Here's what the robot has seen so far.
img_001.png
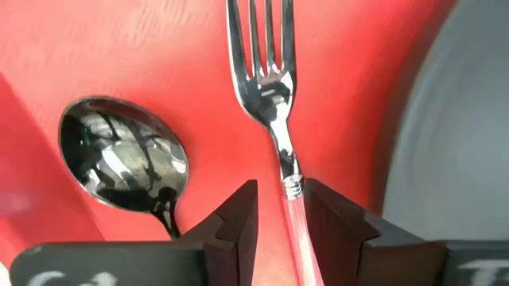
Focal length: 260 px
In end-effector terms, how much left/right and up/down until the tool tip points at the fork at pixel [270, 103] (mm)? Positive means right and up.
-4, 35
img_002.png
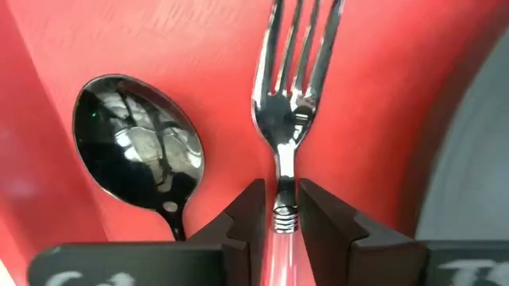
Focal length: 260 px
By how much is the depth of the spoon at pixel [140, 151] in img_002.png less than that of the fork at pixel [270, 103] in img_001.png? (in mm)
24
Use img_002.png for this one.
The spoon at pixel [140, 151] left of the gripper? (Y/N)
Y.
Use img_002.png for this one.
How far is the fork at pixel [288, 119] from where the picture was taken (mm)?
97
